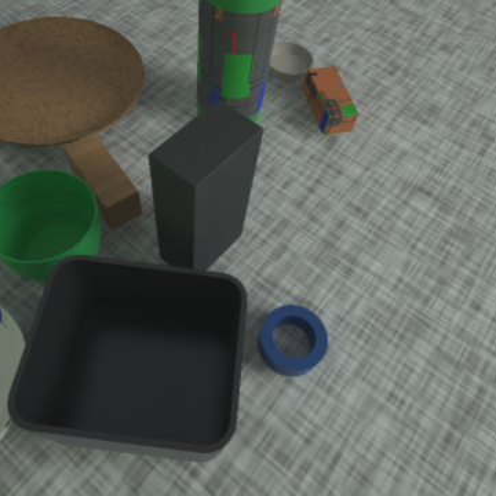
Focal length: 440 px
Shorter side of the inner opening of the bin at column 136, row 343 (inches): 4
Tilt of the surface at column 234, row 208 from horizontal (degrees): 90
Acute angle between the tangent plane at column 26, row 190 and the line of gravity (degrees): 4
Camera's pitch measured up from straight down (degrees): 30
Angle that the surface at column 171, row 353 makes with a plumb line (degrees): 90
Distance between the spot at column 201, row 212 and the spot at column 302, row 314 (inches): 5
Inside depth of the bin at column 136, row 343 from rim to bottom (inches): 3
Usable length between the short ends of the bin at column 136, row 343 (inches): 5
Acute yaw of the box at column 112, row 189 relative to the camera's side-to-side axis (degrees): 53
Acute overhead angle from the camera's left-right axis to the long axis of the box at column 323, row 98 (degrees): 76
